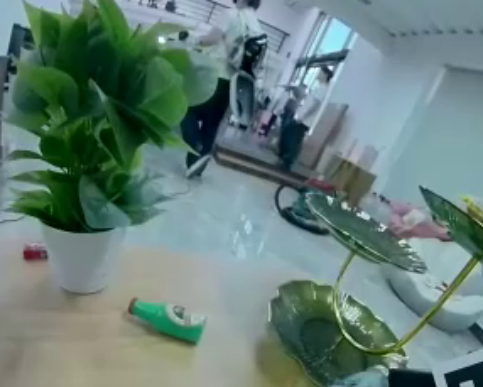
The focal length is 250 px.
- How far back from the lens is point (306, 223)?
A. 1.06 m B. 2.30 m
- B
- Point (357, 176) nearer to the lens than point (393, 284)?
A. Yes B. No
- B
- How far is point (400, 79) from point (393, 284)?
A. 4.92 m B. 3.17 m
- B
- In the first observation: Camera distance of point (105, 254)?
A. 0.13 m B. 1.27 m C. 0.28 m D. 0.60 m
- C
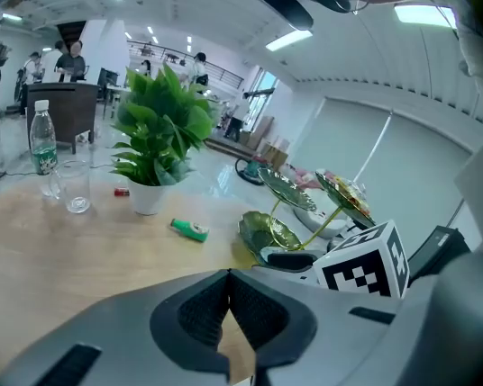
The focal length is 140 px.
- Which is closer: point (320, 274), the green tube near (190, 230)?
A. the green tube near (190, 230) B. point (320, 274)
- B
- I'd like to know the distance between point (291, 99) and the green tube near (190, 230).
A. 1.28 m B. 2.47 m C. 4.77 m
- C
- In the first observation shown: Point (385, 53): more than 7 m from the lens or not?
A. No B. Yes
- A
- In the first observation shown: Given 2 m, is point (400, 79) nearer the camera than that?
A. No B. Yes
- A
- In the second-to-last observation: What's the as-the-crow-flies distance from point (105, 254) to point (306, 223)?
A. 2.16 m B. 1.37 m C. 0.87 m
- A
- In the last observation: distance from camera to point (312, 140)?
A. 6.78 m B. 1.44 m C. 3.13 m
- C
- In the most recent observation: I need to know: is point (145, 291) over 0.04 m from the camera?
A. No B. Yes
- B
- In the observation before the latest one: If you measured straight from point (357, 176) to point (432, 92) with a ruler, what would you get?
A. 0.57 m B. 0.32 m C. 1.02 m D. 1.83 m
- D
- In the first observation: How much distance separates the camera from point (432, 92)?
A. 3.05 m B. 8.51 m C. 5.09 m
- A
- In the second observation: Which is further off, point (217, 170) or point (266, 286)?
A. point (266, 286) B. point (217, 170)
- B
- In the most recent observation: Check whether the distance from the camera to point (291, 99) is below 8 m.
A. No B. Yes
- B
